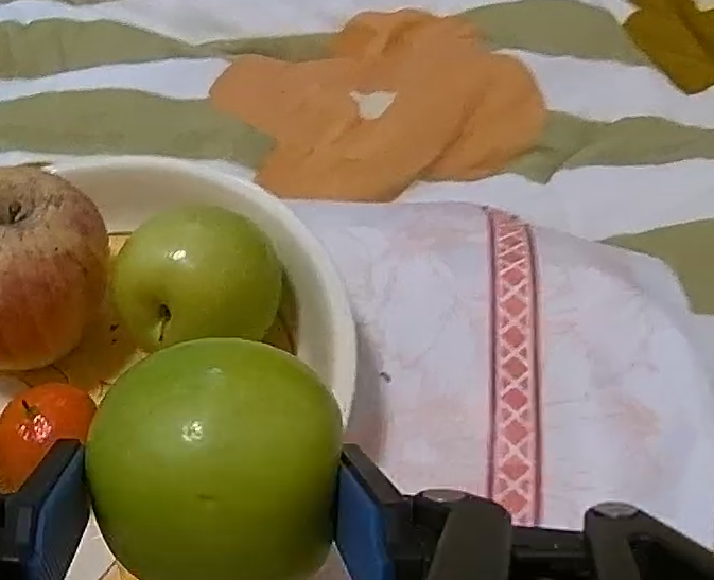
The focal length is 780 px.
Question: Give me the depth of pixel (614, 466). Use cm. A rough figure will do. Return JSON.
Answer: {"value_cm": 24}

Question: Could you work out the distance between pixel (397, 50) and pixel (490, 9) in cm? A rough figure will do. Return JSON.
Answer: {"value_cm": 10}

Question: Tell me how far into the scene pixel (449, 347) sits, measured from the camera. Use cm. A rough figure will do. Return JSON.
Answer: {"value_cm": 28}

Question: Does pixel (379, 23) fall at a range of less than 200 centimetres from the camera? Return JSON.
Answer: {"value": true}

